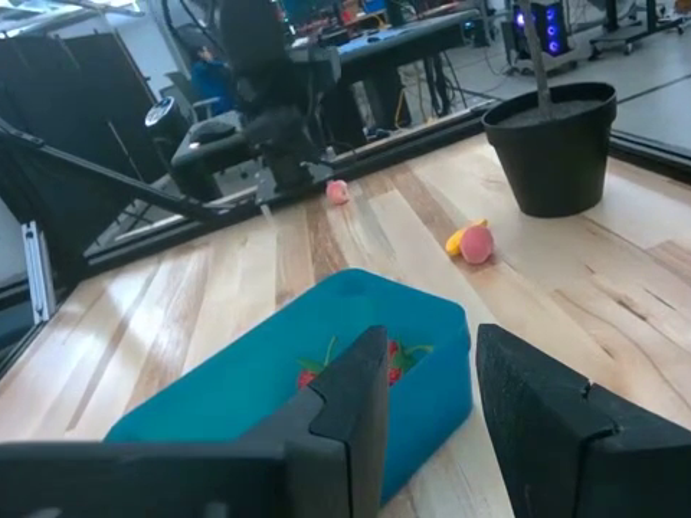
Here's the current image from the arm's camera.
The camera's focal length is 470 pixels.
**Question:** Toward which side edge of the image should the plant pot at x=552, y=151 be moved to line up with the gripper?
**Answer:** left

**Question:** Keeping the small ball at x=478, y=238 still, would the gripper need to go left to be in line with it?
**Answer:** no

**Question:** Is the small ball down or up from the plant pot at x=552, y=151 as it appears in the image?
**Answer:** down

